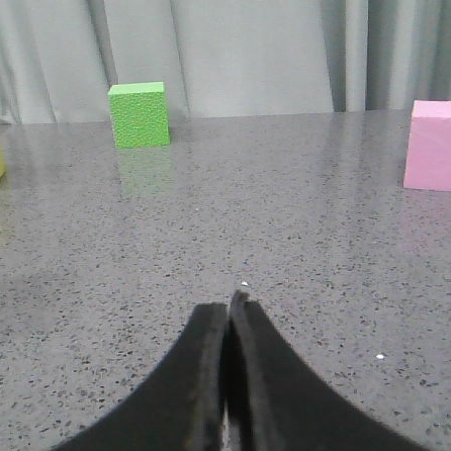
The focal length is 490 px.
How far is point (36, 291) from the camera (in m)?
0.29
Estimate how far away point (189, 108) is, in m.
0.68
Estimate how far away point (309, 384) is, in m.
0.08
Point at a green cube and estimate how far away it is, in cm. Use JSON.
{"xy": [139, 105], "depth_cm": 54.1}
